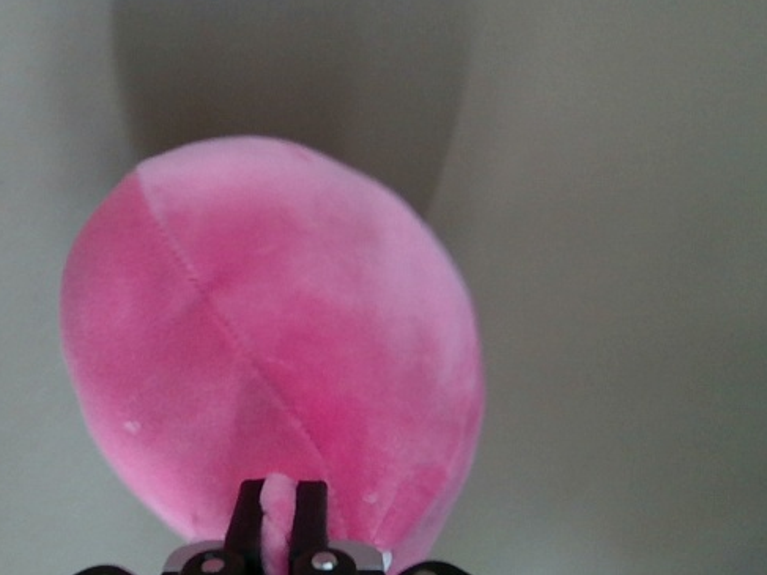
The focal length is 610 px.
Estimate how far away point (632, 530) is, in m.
0.60
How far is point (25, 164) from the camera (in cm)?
28.9
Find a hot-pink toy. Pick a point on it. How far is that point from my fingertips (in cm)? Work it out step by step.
Where the fingertips would meet: at (283, 512), depth ~ 16.4 cm
Hot-pink toy: at (268, 320), depth ~ 17.6 cm
Ahead = object depth - fingertip depth = 17.6 - 16.4 = 1.2 cm
Right of the fingertips ~ -0.5 cm
Down from the fingertips ~ -5.1 cm
Straight-line distance = sqrt(ahead**2 + right**2 + down**2) = sqrt(1.2**2 + (-0.5)**2 + (-5.1)**2) = 5.3 cm
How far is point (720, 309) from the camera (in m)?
0.45
